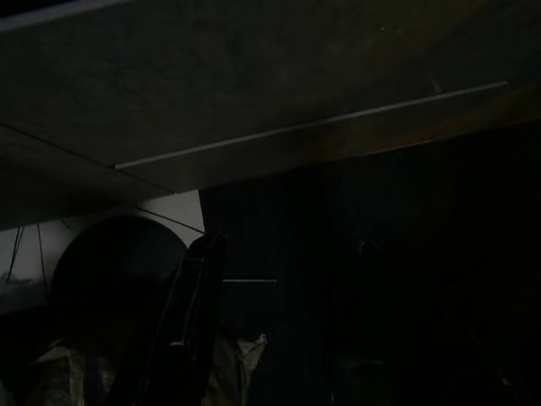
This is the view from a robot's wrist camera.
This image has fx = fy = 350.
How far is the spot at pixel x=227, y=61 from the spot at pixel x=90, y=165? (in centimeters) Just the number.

27

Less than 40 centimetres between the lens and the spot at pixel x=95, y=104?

Yes

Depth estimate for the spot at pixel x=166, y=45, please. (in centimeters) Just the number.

21

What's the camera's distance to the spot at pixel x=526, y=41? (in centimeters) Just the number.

32

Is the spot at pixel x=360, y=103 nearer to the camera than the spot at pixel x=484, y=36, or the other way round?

spot at pixel x=484, y=36

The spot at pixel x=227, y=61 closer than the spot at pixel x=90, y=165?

Yes

